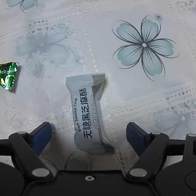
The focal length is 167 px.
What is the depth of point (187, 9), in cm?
19.7
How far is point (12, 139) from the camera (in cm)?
8.3
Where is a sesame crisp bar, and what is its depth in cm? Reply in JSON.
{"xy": [88, 112], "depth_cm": 15.2}
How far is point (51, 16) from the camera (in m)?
0.200
